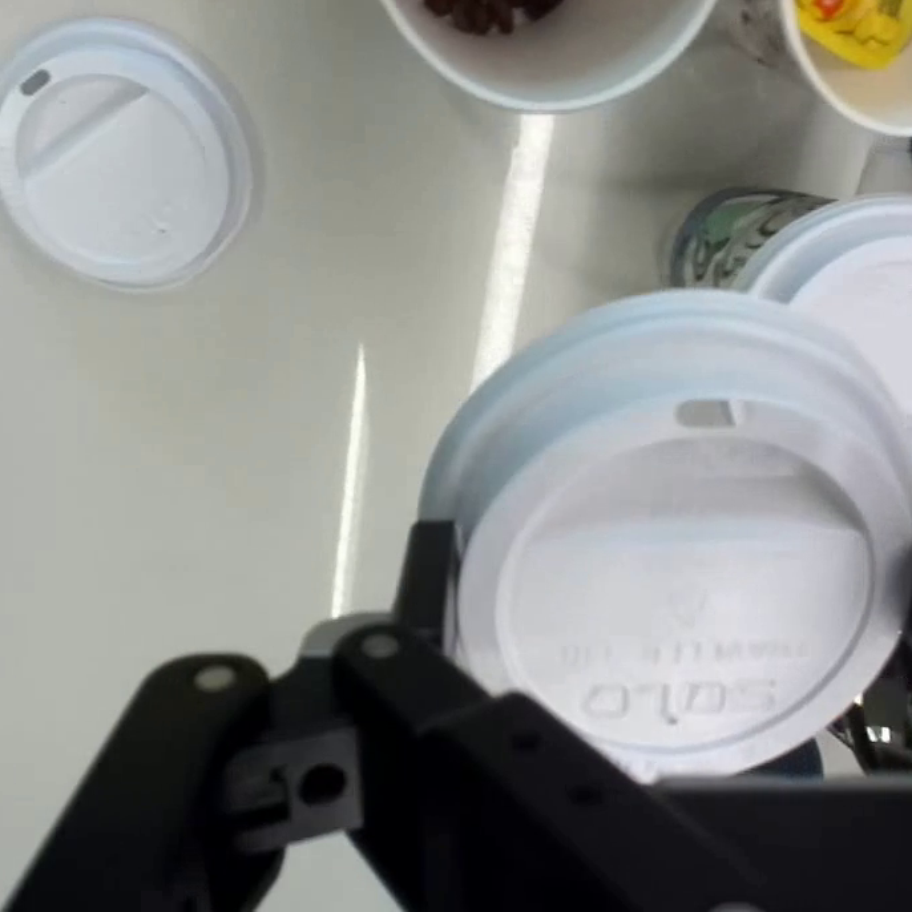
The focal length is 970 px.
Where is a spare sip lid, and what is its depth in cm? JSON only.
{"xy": [117, 161], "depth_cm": 32.5}
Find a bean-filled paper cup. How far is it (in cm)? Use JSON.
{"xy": [614, 33], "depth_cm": 27.1}
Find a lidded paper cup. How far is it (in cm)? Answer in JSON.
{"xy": [907, 309], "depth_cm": 29.0}
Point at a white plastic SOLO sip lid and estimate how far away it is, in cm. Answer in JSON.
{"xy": [689, 581], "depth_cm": 15.8}
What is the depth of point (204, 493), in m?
0.408
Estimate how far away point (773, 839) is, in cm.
8.9
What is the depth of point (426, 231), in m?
0.378
